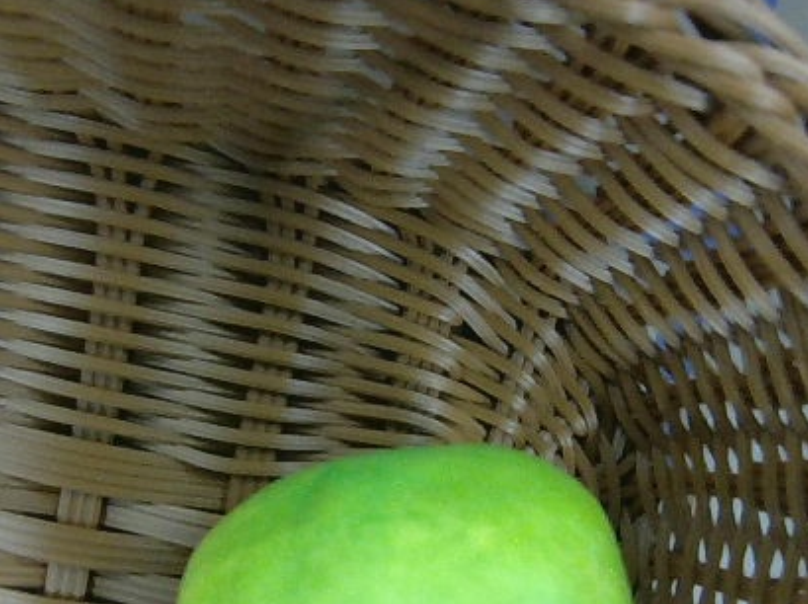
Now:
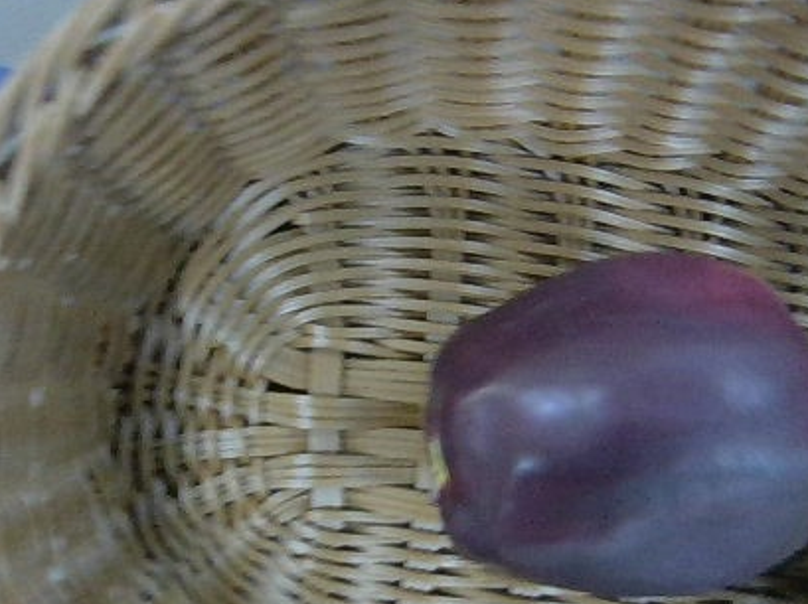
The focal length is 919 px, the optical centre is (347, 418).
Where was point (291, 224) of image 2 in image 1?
out of view
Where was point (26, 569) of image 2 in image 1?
out of view
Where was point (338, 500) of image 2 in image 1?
out of view
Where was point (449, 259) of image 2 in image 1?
out of view
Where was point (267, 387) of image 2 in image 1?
out of view
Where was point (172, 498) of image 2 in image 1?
out of view
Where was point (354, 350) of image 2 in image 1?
out of view
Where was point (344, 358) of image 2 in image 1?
out of view
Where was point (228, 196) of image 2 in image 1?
out of view
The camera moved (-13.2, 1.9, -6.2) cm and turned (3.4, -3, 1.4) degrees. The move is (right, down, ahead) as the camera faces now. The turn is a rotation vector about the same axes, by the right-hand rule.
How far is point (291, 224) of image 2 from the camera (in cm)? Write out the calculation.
In image 1: out of view, so can't triangulate
Depth by eye ≈ 24.2 cm
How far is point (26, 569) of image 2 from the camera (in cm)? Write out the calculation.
In image 1: out of view, so can't triangulate
Depth by eye ≈ 21.1 cm
